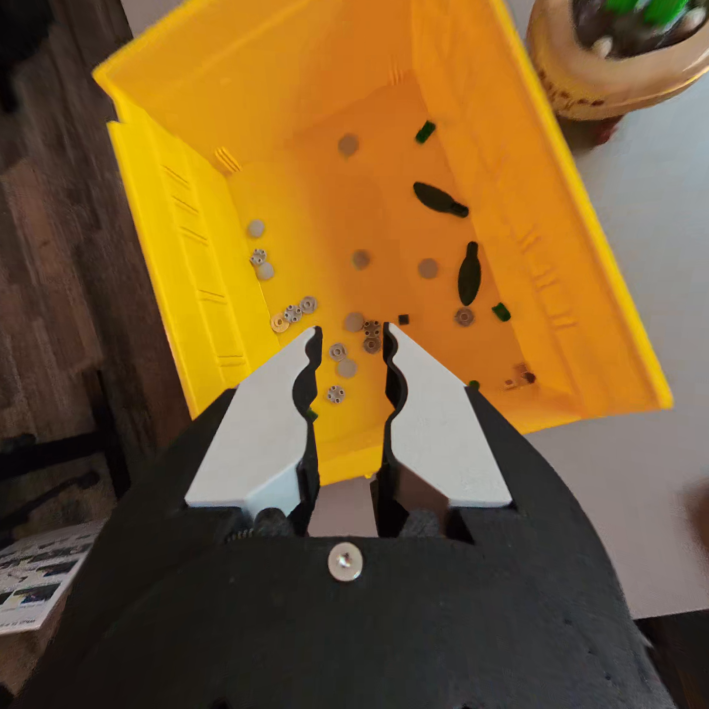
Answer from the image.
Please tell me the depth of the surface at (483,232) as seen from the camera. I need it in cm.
21.4
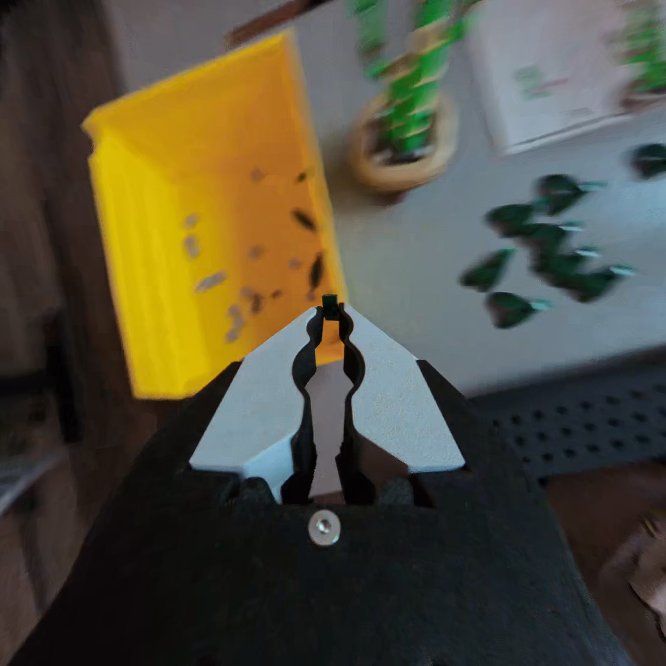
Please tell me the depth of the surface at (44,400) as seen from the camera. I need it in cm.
125.4
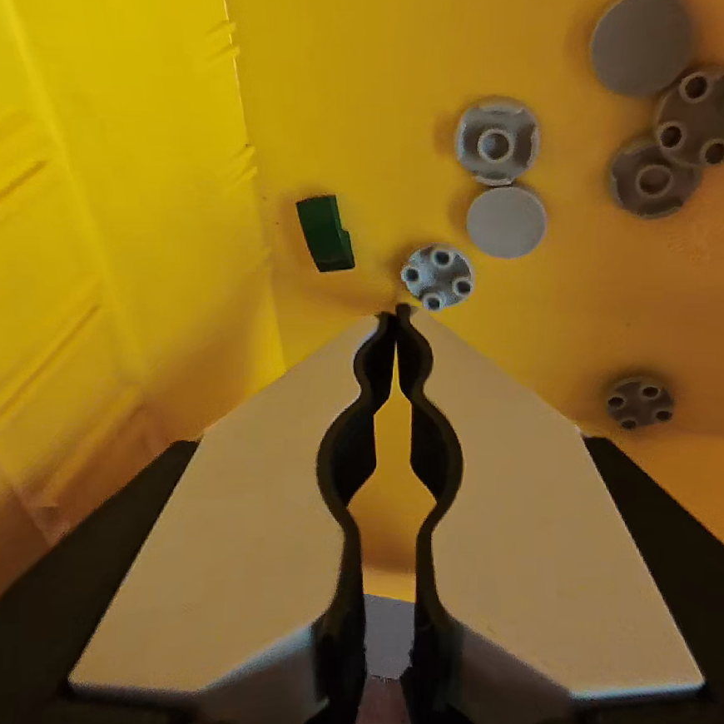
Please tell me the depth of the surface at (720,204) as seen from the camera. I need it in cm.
12.1
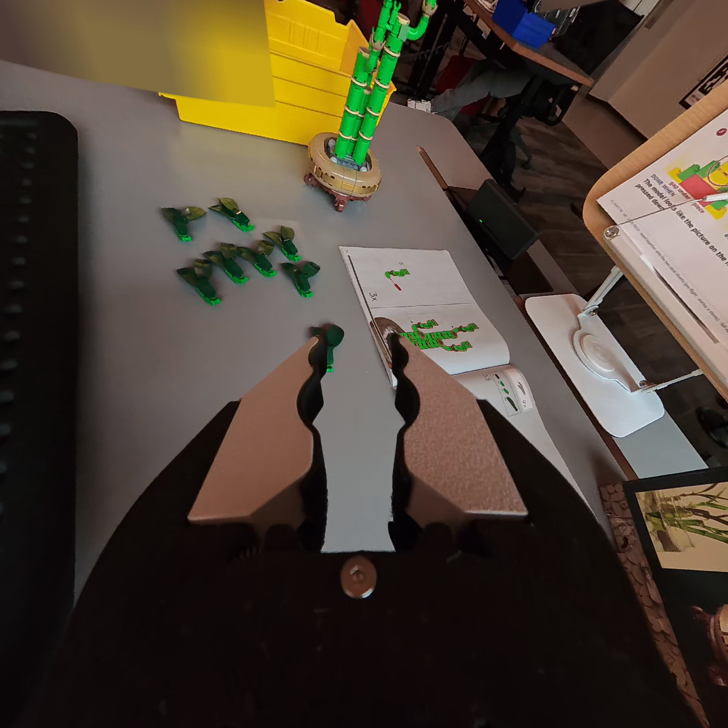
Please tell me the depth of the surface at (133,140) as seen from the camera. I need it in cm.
35.2
